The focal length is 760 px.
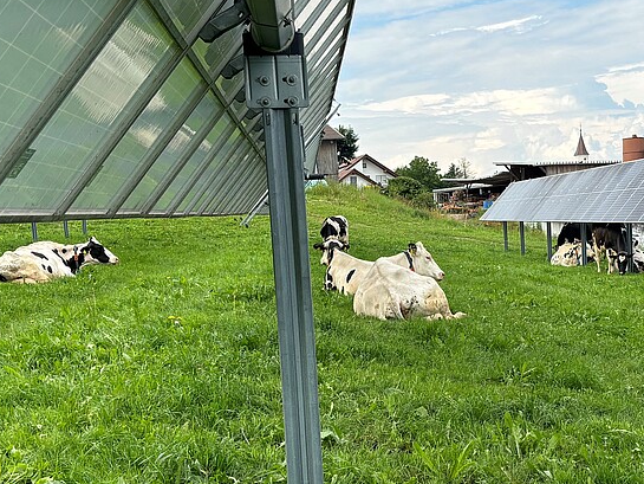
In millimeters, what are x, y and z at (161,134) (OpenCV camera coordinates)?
(-1068, -744, 5485)

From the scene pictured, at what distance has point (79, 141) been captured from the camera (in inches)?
165

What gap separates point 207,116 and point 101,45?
9.88 feet

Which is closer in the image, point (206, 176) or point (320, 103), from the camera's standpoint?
point (206, 176)

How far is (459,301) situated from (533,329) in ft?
8.21

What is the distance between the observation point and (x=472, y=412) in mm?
5420

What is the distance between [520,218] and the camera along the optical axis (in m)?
23.8

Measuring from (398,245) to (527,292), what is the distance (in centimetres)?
1014

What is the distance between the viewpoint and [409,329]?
8538 mm

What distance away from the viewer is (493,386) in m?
6.05

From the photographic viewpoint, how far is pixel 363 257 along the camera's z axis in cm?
1787

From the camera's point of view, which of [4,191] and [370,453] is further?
[370,453]

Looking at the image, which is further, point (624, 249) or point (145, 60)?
point (624, 249)

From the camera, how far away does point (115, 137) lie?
453cm

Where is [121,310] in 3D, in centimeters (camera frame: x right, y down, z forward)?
(-226, 78, 949)

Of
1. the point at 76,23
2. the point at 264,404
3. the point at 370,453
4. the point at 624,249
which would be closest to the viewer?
the point at 76,23

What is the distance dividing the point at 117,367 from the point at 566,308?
6.07 meters

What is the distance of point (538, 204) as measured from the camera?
24.5 m

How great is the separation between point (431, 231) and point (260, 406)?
88.1 ft

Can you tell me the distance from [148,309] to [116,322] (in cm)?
108

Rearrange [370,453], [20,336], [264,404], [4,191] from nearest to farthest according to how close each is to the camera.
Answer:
[4,191] < [370,453] < [264,404] < [20,336]

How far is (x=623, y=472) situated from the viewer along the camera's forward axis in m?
4.14

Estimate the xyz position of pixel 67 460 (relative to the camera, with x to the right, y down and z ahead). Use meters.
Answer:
(-1.34, 1.18, 4.55)
